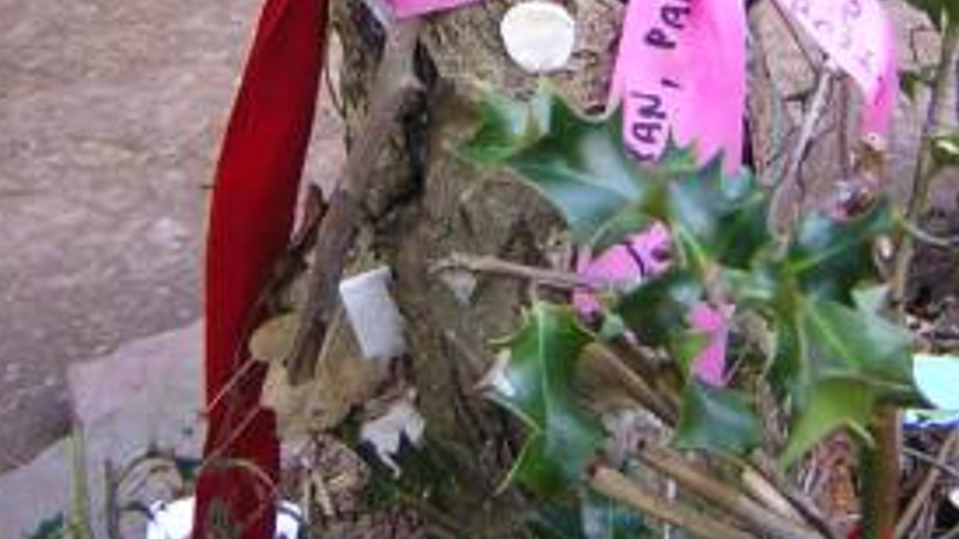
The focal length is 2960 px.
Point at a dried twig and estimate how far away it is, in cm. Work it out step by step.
Pixel: (355, 194)
Edges: (292, 379), (411, 19)
Apparent size = sqrt((411 - 292)^2 + (379 - 19)^2) = 379 px
Actual size ≈ 15.5 cm
Depth = focal length * actual size / apparent size = 2960 * 15.5 / 379 = 121.1 cm
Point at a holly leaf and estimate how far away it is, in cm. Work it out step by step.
Pixel: (551, 400)
Edges: (544, 302), (554, 495)
Apparent size = sqrt((554 - 544)^2 + (495 - 302)^2) = 193 px
Actual size ≈ 6.2 cm
Depth = focal length * actual size / apparent size = 2960 * 6.2 / 193 = 95.1 cm
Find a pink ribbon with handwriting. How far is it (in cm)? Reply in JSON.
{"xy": [663, 5], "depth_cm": 117.7}
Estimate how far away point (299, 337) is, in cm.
126.4
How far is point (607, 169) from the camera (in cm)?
93.9
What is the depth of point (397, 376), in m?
1.276
